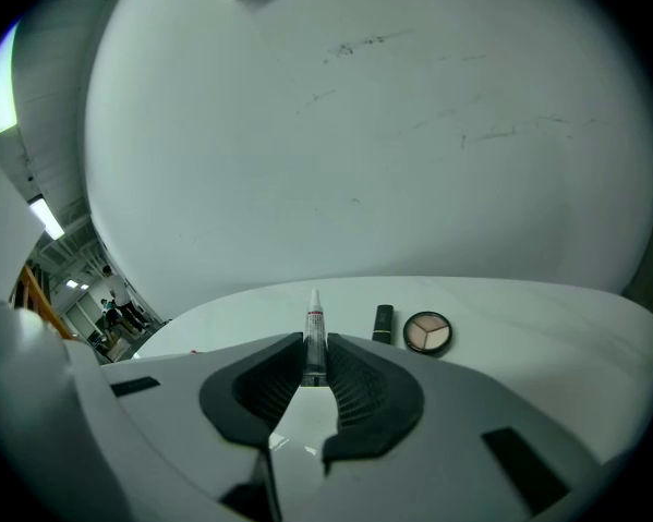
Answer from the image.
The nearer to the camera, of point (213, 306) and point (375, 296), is point (375, 296).
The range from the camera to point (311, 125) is one hundred eighty-one millimetres.
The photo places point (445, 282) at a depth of two hundred two millimetres.
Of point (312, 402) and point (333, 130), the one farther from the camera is point (333, 130).
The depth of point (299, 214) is two hundred sixty-three millimetres.
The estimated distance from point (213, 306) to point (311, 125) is four hundred eighty-eight millimetres.
